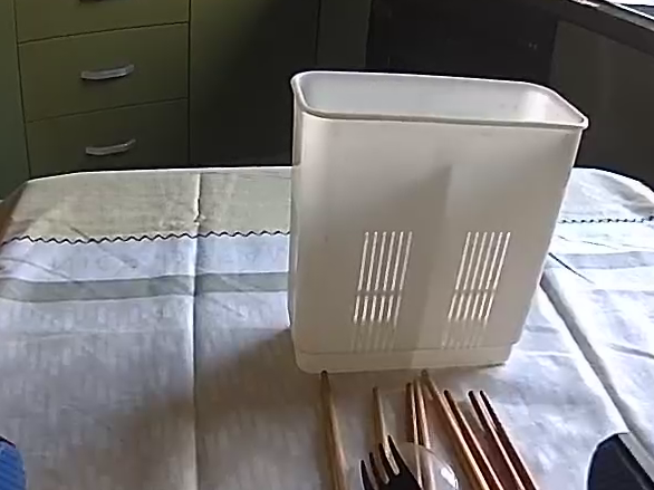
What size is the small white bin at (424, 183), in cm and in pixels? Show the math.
True span ~ 16.3 cm
Opposite edges: (435, 367), (440, 77)
Span in pixels = sqrt((440 - 435)**2 + (367 - 77)**2) = 290 px
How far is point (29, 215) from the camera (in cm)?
51.3
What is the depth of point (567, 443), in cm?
34.7
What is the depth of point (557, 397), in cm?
37.7
